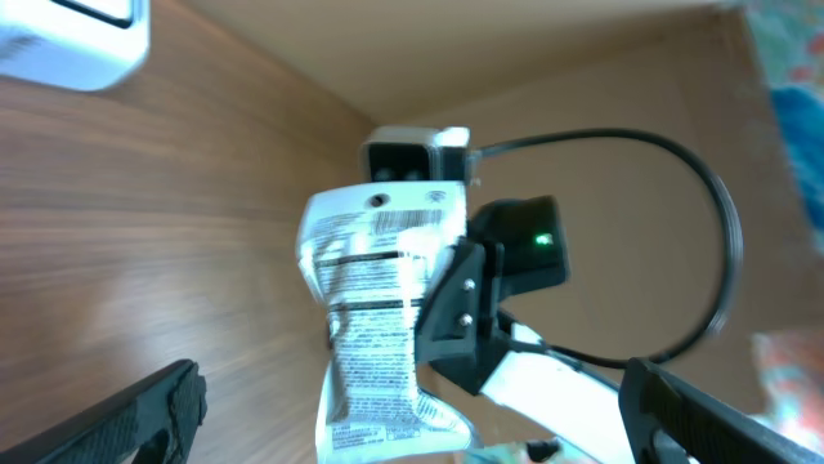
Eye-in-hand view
The barcode: how far in front of the fingers, along the direction the hand points, in cm? Round it.
Answer: 10 centimeters
